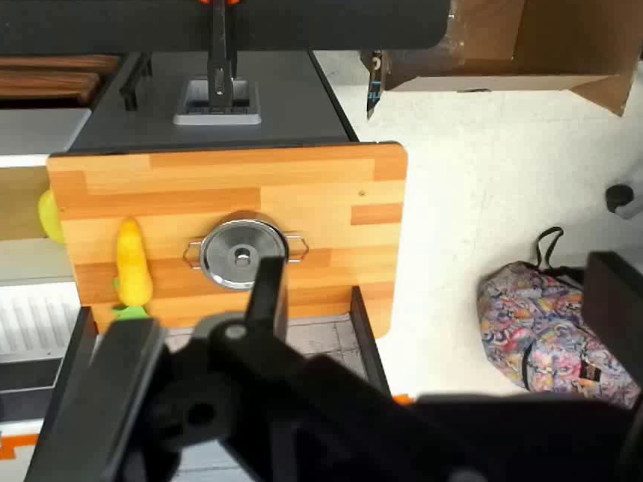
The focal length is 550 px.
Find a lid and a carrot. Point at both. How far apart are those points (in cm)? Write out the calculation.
Lid: at (235, 258), depth ≈ 63.2 cm
Carrot: at (132, 265), depth ≈ 61.3 cm
Difference across the image ≈ 11.2 cm
Depth difference = 63.2 − 61.3 = 1.9 cm
Straight-line distance = √(difference across the image² + depth difference²) = √(11.2² + 1.9²) = 11.4 cm
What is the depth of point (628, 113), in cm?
128.4
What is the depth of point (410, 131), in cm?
121.0
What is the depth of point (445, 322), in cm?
151.5
